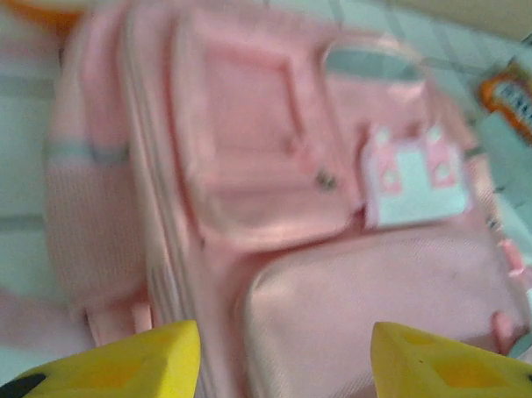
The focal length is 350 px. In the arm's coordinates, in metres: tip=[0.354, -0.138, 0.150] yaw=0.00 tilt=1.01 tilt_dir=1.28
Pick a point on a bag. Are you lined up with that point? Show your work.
Bag: pixel (293, 202)
Spot straight below the gripper: (205, 361)
Error right in the picture ≈ 0.044 m
Error up in the picture ≈ 0.093 m
Picture right, in the arm's axes = (cos(yaw), sin(yaw)) = (cos(0.00), sin(0.00)) = (1.000, 0.000)
Picture up, in the arm's axes = (-sin(yaw), cos(yaw)) = (0.000, 1.000)
Move = error right * picture right + error up * picture up = 0.044 * (1.000, 0.000) + 0.093 * (0.000, 1.000) = (0.044, 0.093) m
Goal = tip + move = (0.354, -0.138) + (0.044, 0.093) = (0.398, -0.045) m
Distance to move = sqrt(0.044^2 + 0.093^2) = 0.103 m
Lined up (within 0.02 m)? 0.103 >= 0.02, so no
